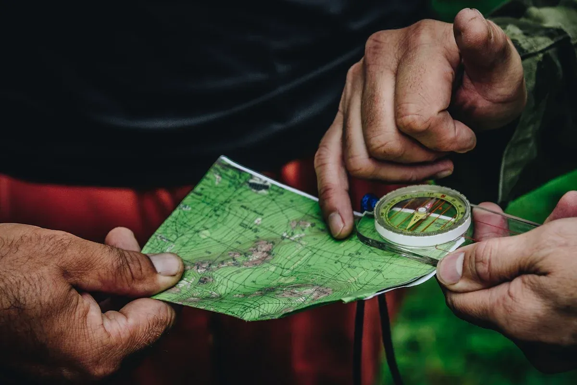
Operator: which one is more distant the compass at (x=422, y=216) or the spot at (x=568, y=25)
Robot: It would be the spot at (x=568, y=25).
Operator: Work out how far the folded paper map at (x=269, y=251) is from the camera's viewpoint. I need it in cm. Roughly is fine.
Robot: Roughly 41 centimeters.
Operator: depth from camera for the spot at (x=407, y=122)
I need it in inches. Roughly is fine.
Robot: Looks like 15 inches.
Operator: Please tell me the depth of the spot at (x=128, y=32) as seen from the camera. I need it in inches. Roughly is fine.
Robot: It's about 16 inches away.
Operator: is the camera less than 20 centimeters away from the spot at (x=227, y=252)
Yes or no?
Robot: no
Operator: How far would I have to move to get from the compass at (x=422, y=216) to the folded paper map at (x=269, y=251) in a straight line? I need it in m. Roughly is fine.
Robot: My estimate is 0.09 meters.
